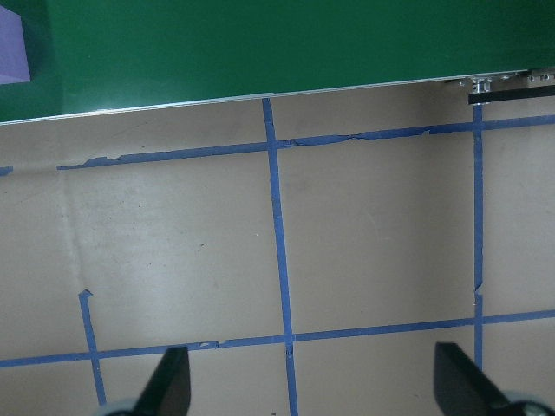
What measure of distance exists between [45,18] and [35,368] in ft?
1.373

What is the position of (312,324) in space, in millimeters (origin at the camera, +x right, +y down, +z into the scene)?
(40, 148, 505)

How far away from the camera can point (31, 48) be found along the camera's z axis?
1.246 ft

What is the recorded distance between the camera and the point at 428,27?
381 mm

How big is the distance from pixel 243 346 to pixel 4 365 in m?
0.307

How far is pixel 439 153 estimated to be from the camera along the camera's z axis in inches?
18.52

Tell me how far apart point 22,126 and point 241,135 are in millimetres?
252

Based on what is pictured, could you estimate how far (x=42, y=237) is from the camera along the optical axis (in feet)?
1.581

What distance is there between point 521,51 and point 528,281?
0.279 m

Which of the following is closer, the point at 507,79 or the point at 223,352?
the point at 507,79

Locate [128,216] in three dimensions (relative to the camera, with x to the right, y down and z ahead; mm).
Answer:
(-182, 11, 479)

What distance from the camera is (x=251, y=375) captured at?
0.516 metres

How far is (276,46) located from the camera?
0.381 meters

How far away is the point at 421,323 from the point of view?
50.6 cm

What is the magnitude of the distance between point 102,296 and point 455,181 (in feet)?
1.481

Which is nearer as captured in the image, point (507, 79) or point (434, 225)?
point (507, 79)

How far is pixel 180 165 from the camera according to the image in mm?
470

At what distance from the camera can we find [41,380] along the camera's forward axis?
514 mm

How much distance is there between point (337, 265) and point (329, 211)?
0.068 metres

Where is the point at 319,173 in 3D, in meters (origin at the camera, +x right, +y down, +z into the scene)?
(0.045, -0.040, 0.473)
